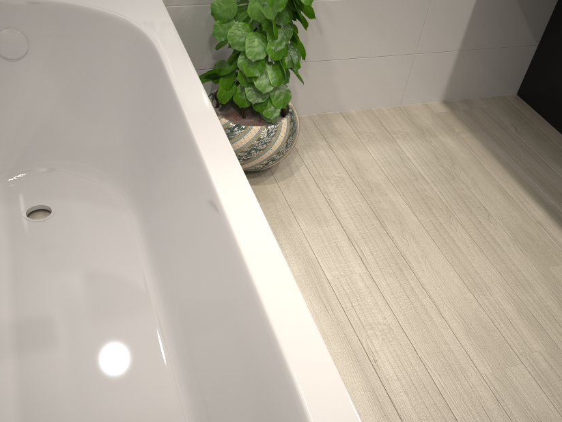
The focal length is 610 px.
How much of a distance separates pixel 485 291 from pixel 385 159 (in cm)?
77

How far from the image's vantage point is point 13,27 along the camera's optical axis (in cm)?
197

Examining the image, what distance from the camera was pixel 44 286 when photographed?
1889 millimetres

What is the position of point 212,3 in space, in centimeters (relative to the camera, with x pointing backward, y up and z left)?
(-213, 73, 24)

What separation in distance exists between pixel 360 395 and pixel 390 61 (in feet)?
5.35

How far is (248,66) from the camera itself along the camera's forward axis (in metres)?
2.15

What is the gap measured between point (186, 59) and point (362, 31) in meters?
1.14

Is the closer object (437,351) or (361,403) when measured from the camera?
(361,403)

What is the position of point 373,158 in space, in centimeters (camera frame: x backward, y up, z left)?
(-268, 23, -41)

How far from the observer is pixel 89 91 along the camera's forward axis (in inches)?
83.5

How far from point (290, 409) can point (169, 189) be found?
35.7 inches

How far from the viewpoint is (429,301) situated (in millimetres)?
2094

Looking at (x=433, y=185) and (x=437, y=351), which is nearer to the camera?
(x=437, y=351)

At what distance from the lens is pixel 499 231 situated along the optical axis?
241 centimetres

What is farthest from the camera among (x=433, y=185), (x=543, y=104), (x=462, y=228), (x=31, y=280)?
(x=543, y=104)

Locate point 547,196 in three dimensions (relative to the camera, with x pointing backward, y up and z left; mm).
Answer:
(-2621, 62, -1141)

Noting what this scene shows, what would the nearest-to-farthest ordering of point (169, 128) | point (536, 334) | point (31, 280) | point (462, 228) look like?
point (169, 128) → point (31, 280) → point (536, 334) → point (462, 228)

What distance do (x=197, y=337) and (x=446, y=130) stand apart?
1829 millimetres

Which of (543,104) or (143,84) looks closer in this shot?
(143,84)

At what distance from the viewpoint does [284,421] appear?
1.06 metres

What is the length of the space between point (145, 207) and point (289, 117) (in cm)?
67

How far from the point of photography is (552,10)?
2948 mm

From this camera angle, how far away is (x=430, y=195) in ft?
8.29
